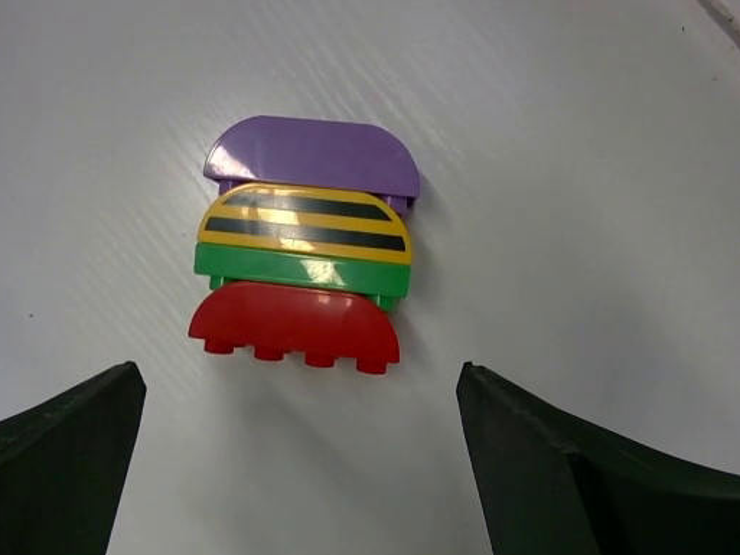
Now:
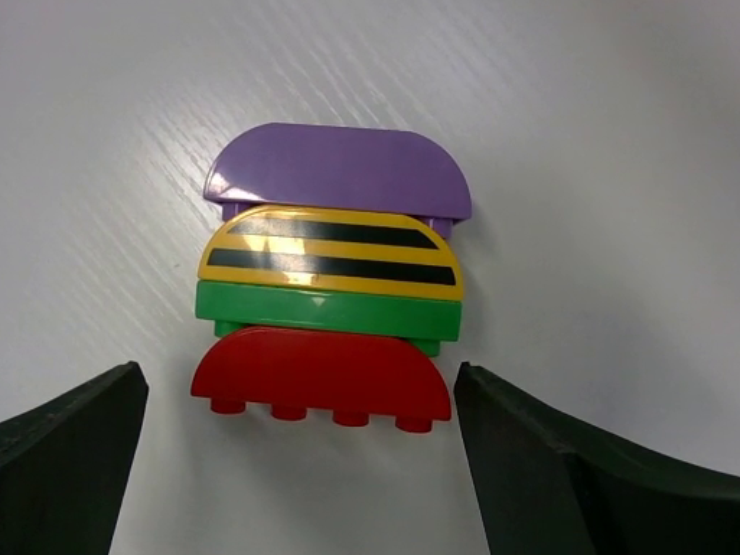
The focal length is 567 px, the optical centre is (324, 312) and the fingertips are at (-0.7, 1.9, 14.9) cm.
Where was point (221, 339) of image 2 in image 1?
[214, 291]
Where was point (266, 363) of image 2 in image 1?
[250, 312]
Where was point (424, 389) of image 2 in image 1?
[379, 337]
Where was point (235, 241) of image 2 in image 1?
[228, 211]
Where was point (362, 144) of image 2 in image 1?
[334, 134]
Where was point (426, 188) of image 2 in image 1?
[384, 171]
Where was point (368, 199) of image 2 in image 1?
[337, 179]
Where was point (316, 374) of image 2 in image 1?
[291, 321]
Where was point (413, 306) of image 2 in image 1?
[370, 267]
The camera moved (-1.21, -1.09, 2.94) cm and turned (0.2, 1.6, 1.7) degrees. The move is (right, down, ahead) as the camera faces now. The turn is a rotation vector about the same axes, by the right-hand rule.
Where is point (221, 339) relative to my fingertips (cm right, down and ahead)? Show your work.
In image 1: (214, 291)
Lens distortion: small
Without the rotation = (214, 291) rotated by (-0.2, -1.6, -1.7) degrees = (197, 296)
Shift in y = 296 - 339 = -43 px
Pixels from centre = 296 - 312 = -16 px
Depth = (focal length × move down - pixels from centre × move ahead) / shift = (567 × (-1.09) - (-16) × 2.94) / (-43) = (-618.03 - (-47.04)) / (-43) = -570.99 / (-43) = 13.3 cm
Right of the camera = (x - centre x) × depth / focal length = (221 - 324) × 13.3 / 567 = -2.4 cm
Down from the camera = (y - centre y) × depth / focal length = (339 - 312) × 13.3 / 567 = 0.6 cm
Offset = (right, down, depth) - fingertips = (-2.4, 0.6, 13.3) - (-0.7, 1.9, 14.9) = (-1.7, -1.3, -1.6) cm
Between the fingers? no
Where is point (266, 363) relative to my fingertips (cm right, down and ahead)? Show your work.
In image 1: (250, 312)
Lens distortion: small
Without the rotation = (250, 312) rotated by (-0.2, -1.6, -1.7) degrees = (234, 316)
Shift in y = 316 - 363 = -47 px
Pixels from centre = 316 - 312 = 4 px
Depth = (focal length × move down - pixels from centre × move ahead) / shift = (567 × (-1.09) - 4 × 2.94) / (-47) = (-618.03 - 11.76) / (-47) = -629.79 / (-47) = 13.4 cm
Right of the camera = (x - centre x) × depth / focal length = (266 - 324) × 13.4 / 567 = -1.4 cm
Down from the camera = (y - centre y) × depth / focal length = (363 - 312) × 13.4 / 567 = 1.2 cm
Offset = (right, down, depth) - fingertips = (-1.4, 1.2, 13.4) - (-0.7, 1.9, 14.9) = (-0.7, -0.7, -1.5) cm
Between the fingers? maybe
